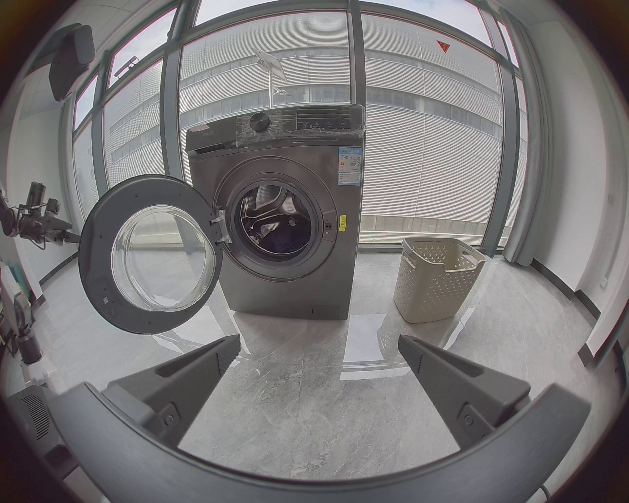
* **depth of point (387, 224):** 1.316 meters.
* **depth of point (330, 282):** 0.657 meters.
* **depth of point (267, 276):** 0.674 meters.
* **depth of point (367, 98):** 0.852 meters.
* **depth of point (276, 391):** 0.478 meters.
